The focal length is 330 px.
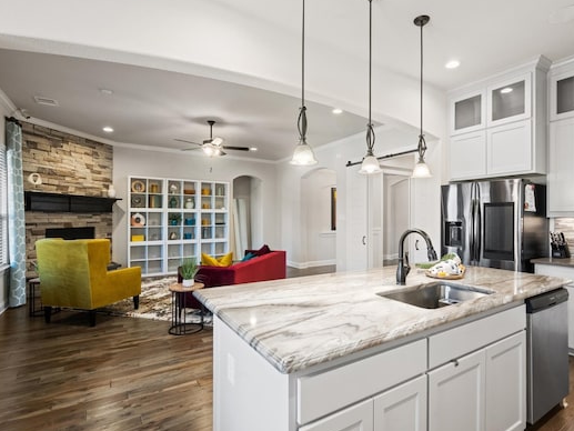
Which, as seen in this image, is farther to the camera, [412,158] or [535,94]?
[412,158]

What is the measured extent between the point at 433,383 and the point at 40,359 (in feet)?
11.6

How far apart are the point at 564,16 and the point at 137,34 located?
3.15m

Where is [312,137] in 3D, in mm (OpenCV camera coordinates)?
(512, -1509, 6360)

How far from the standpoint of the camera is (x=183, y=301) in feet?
14.0

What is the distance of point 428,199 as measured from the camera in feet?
13.3

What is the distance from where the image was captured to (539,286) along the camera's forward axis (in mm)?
1958

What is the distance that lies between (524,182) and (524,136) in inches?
19.9

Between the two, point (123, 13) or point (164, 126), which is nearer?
point (123, 13)

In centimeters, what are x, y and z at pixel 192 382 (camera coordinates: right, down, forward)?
(-76, 137, 273)

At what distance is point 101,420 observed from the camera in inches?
89.2

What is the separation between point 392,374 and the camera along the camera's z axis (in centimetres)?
127

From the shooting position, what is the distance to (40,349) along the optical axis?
3491mm

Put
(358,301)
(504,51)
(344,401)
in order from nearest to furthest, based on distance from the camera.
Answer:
(344,401) → (358,301) → (504,51)

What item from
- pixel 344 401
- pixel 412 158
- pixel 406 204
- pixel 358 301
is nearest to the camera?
pixel 344 401

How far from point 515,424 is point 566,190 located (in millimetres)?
2494

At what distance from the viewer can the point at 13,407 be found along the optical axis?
2450mm

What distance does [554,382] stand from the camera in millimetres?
2023

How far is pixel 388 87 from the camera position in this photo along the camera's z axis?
132 inches

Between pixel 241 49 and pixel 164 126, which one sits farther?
pixel 164 126

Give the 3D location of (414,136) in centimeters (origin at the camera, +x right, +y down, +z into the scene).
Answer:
(181, -112, 453)

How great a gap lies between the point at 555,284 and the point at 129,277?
4.75 m

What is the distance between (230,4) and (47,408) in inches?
124
